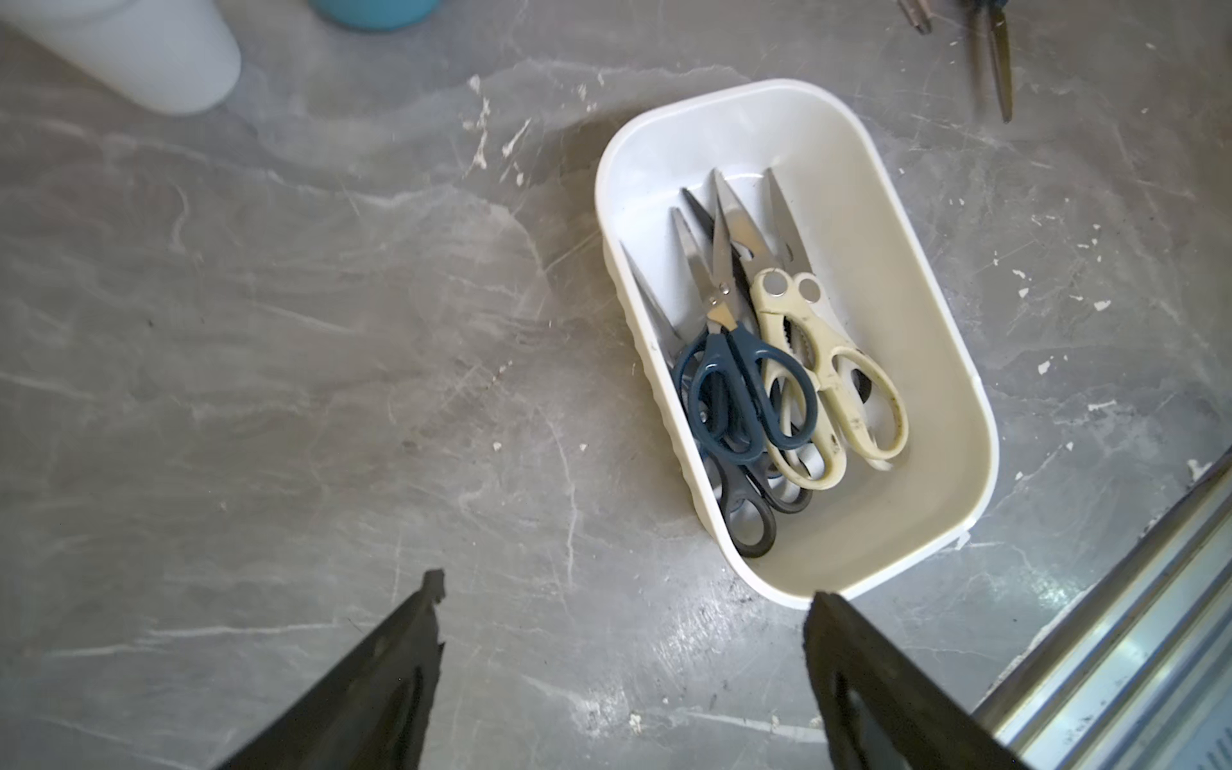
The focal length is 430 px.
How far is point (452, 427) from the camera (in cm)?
24.4
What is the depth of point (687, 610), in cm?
24.9
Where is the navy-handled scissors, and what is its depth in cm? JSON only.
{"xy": [733, 351], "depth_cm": 24.5}
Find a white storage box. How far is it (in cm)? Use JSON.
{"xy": [870, 525], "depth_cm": 23.7}
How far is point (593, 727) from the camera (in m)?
0.232
